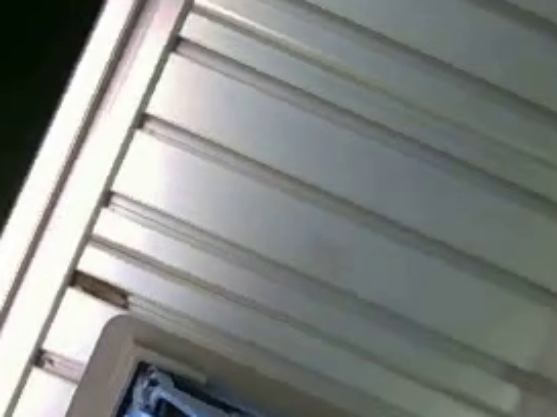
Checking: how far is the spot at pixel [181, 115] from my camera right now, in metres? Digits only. 0.379
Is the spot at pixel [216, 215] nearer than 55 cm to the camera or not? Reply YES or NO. YES
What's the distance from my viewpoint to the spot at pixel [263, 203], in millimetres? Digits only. 382
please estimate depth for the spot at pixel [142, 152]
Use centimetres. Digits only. 37.4
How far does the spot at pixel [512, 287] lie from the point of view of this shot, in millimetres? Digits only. 398
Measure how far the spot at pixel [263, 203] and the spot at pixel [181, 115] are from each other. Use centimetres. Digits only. 5.6
